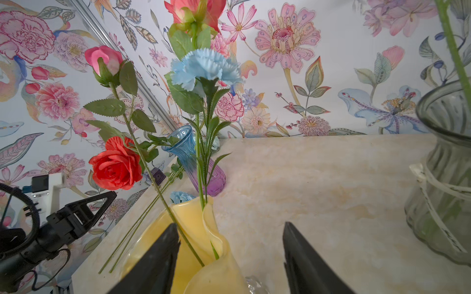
To keep a napkin apart from the pink rose located at (x=111, y=56), which side of the photo, left or right, should it be placed on?
Answer: right
As the camera sees it, on which side, left or right, is the pink rose located at (x=111, y=56) free to be touched without a sideways swipe also catching the yellow vase?
Answer: left
If paint floods the photo upward from the bottom, does the pink rose located at (x=111, y=56) stay clear of it longer than the yellow vase?
Answer: yes
